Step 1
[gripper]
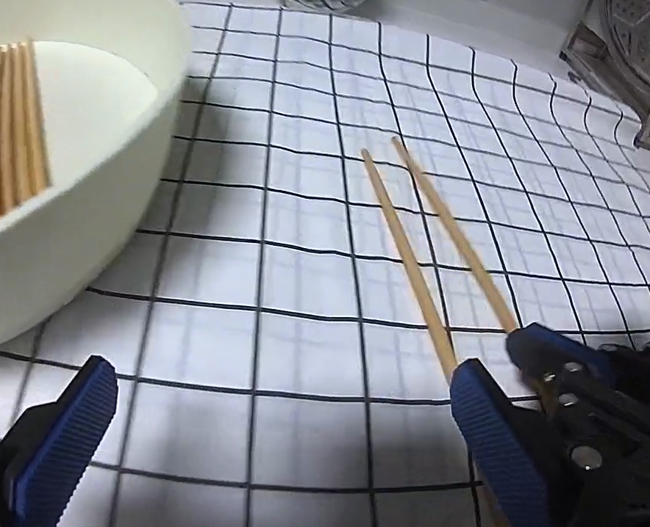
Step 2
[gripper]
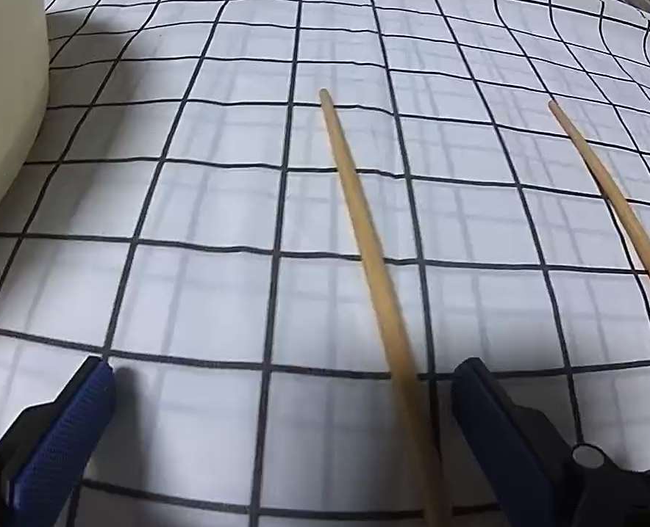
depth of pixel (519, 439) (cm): 8.1
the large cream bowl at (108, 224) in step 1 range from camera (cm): 15.6
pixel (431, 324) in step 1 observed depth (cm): 21.3
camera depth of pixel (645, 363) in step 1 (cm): 16.2
